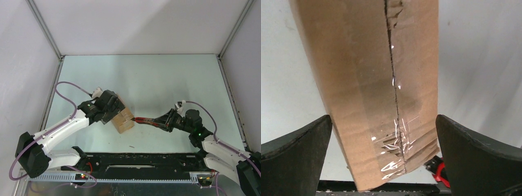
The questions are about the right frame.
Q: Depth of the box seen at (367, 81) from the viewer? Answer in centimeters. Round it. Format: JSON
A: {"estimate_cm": 14}
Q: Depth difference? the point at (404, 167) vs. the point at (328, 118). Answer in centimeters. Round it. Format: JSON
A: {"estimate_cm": 6}
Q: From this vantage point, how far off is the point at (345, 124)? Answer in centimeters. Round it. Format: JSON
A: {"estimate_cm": 14}
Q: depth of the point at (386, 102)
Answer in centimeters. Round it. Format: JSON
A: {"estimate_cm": 15}
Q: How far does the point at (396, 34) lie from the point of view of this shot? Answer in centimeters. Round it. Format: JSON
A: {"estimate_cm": 13}
